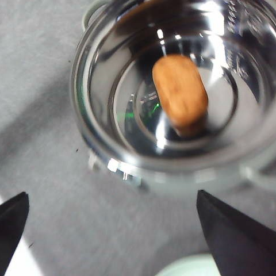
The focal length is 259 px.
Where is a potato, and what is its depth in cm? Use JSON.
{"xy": [180, 92], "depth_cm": 29.1}
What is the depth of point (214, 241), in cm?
10.7
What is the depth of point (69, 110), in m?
0.457
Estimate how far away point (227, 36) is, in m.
0.312
